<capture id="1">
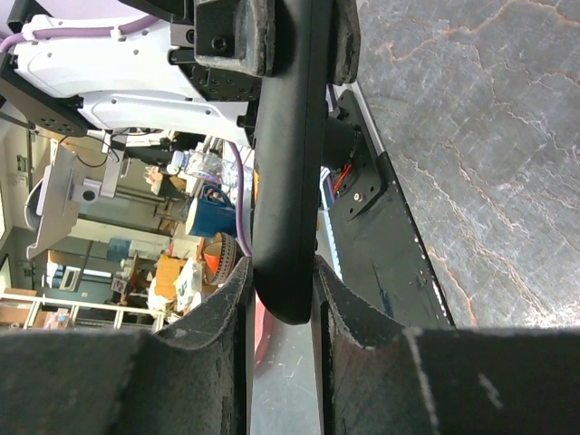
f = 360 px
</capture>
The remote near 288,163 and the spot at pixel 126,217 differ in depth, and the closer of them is the remote near 288,163.
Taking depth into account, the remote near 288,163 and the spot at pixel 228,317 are 4.6 cm apart.
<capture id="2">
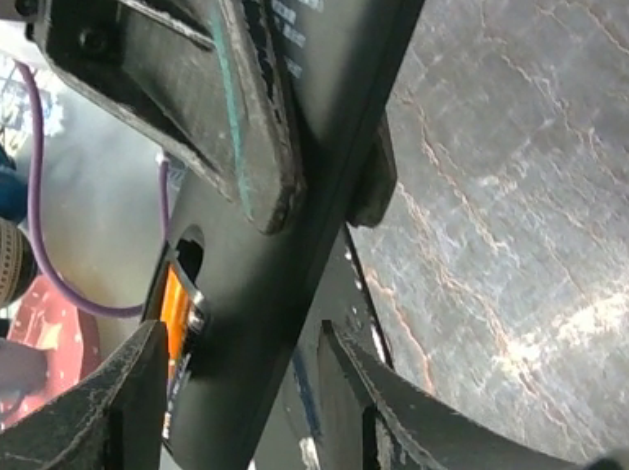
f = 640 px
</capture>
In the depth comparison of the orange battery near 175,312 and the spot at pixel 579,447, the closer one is the orange battery near 175,312.
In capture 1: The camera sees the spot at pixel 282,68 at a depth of 9.4 cm.
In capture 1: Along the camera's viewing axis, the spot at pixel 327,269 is 12.3 cm out.
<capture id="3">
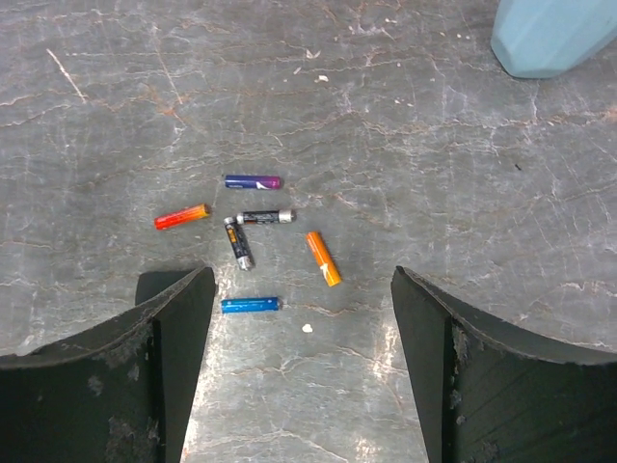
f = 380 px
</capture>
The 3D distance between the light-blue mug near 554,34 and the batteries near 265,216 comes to 22.6 cm.
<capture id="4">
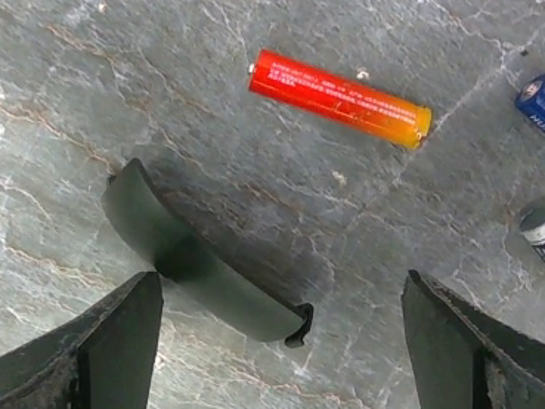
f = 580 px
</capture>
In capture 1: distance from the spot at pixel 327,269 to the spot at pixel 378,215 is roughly 27.7 cm
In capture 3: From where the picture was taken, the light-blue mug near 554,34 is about 23.6 cm away.
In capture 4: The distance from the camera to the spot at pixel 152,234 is 14.3 cm.
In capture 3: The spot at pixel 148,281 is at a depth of 29.5 cm.
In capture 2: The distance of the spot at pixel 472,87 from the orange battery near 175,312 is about 22.9 cm.
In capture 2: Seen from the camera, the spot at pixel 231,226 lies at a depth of 12.9 cm.
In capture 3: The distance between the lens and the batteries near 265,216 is 28.9 cm.
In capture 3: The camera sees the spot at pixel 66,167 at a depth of 32.1 cm.
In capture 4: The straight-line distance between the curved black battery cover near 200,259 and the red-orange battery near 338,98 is 5.0 cm.
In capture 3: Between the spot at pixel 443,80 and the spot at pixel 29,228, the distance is 36.6 cm.
